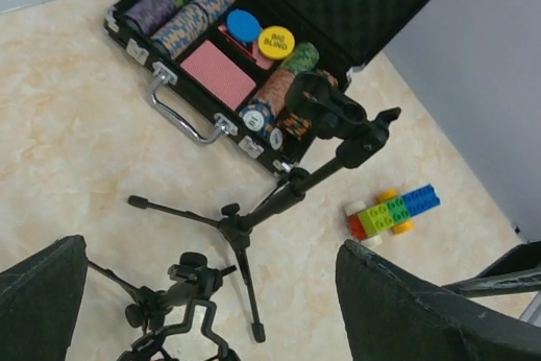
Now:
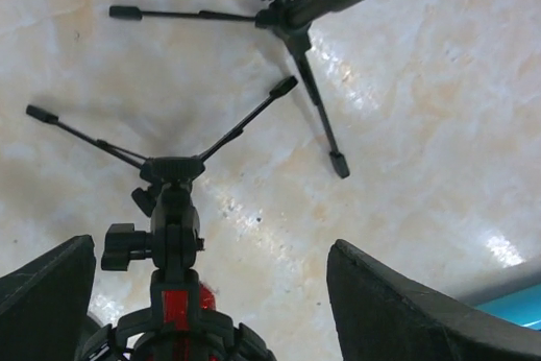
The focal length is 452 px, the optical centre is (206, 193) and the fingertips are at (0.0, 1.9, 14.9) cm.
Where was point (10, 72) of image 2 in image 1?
[50, 217]
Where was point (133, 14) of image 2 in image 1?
[143, 204]
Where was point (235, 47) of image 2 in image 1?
[199, 240]
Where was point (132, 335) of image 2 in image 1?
[152, 355]
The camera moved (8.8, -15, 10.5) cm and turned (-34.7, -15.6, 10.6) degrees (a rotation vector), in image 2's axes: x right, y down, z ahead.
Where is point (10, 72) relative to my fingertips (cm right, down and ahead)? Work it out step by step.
Match in image 1: (50, 217)
Lens distortion: small
Without the rotation = (50, 217) rotated by (34.7, 15.6, -10.6) degrees = (149, -56)
Shift in x = 149 - 10 = 139 px
Pixels from centre = 149 - 206 = -57 px
Depth = (focal length · move right - pixels from centre · move ahead) / shift = (452 · 8.8 - (-57) · 10.5) / 139 = (3977.6 - (-598.5)) / 139 = 4576.1 / 139 = 32.9 cm
Right of the camera = (x - centre x) · depth / focal length = (10 - 206) · 32.9 / 452 = -14.3 cm
Down from the camera = (y - centre y) · depth / focal length = (72 - 193) · 32.9 / 452 = -8.8 cm
From the fingertips = (right, down, depth) - fingertips = (-14.3, -8.8, 32.9) - (0.0, 1.9, 14.9) = (-14.3, -10.7, 18.0) cm
Would the fingertips close on that exact spot? no
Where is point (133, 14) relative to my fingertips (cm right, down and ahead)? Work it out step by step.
Match in image 1: (143, 204)
Lens distortion: small
Without the rotation = (143, 204) rotated by (34.7, 15.6, -10.6) degrees = (244, -102)
Shift in y = -102 - 14 = -116 px
Pixels from centre = -102 - 193 = -295 px
Depth = (focal length · move down - pixels from centre · move ahead) / shift = (452 · (-15) - (-295) · 10.5) / (-116) = (-6780 - (-3097.5)) / (-116) = -3682.5 / (-116) = 31.7 cm
Right of the camera = (x - centre x) · depth / focal length = (133 - 206) · 31.7 / 452 = -5.1 cm
Down from the camera = (y - centre y) · depth / focal length = (14 - 193) · 31.7 / 452 = -12.6 cm
From the fingertips = (right, down, depth) - fingertips = (-5.1, -12.6, 31.7) - (0.0, 1.9, 14.9) = (-5.1, -14.5, 16.8) cm
Would the fingertips close on that exact spot? no
